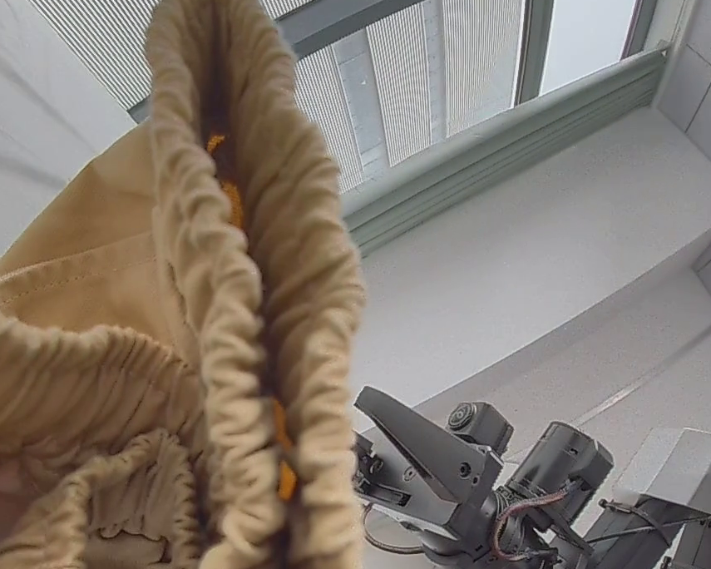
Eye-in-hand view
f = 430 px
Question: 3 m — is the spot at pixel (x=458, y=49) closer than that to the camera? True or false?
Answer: true

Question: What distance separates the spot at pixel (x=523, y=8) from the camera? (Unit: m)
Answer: 1.66

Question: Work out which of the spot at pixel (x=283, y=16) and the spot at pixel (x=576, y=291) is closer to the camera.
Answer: spot at pixel (x=283, y=16)

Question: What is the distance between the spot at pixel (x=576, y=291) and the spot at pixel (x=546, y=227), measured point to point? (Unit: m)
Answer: 0.35

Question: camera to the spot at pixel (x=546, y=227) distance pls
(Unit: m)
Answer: 2.16

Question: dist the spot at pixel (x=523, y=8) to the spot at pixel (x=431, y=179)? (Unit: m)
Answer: 0.83

